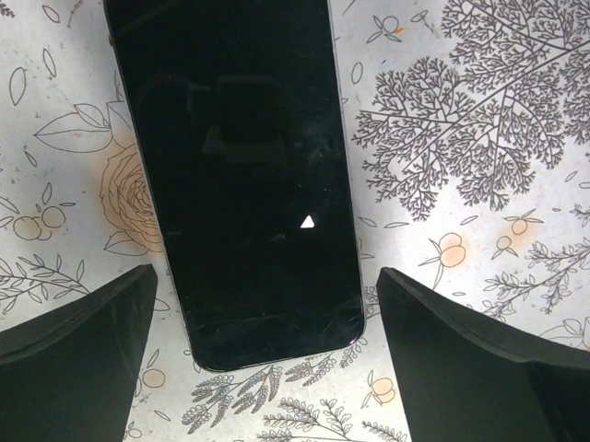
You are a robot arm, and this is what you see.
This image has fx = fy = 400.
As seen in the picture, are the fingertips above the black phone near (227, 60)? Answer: no
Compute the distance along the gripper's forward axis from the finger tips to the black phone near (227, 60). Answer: about 4.1 centimetres
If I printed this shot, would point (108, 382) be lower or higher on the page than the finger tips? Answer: lower
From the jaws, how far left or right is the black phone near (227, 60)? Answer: 1.3 centimetres left
